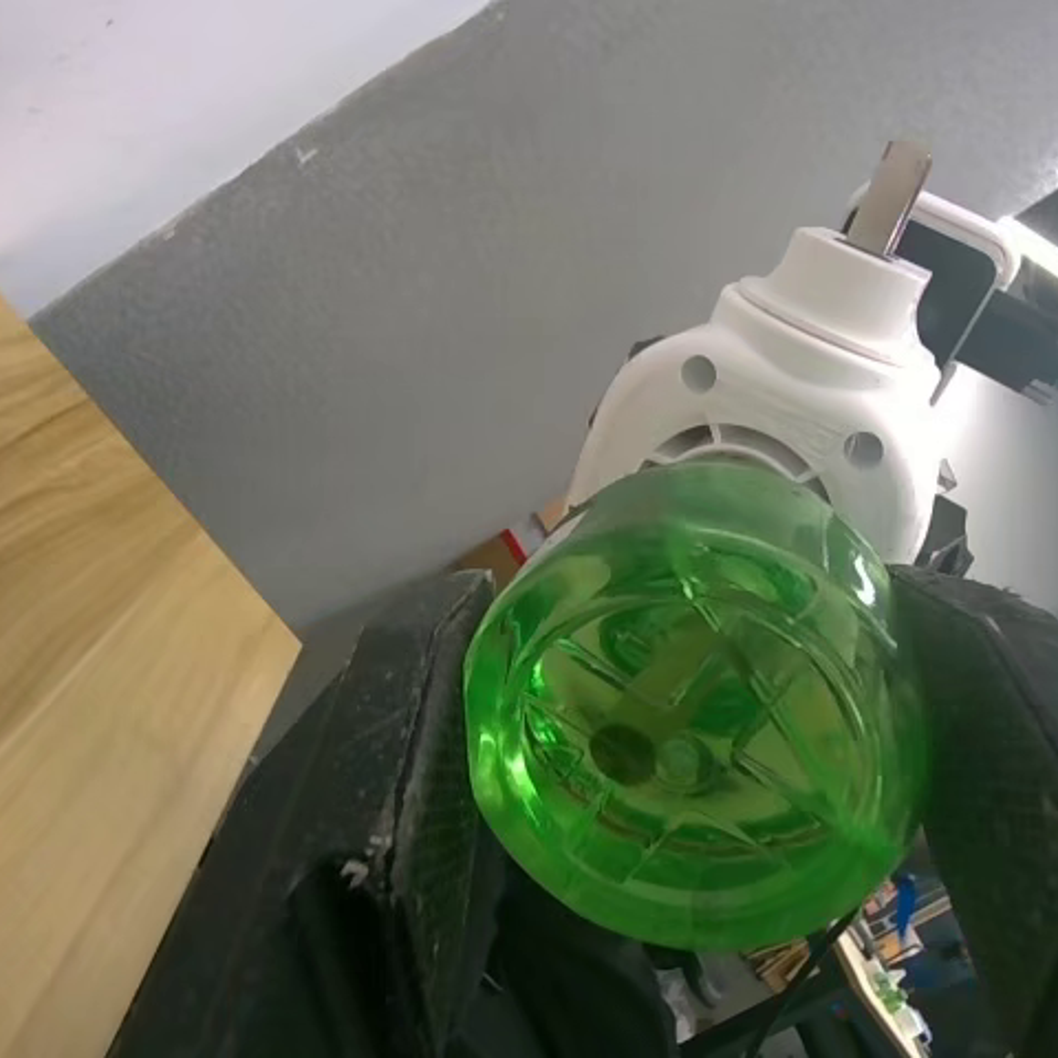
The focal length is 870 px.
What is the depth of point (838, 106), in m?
0.684
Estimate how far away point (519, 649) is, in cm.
8.1
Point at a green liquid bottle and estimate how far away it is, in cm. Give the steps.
Location: (695, 728)
Endpoints: (471, 754), (907, 666)
Size in pixels = √((907 - 471)² + (754 - 666)²) = 445 px
True size ≈ 4.1 cm
Depth = focal length · true size / size in pixels = 870 · 4.1 / 445 = 8.0 cm
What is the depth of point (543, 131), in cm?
66.0
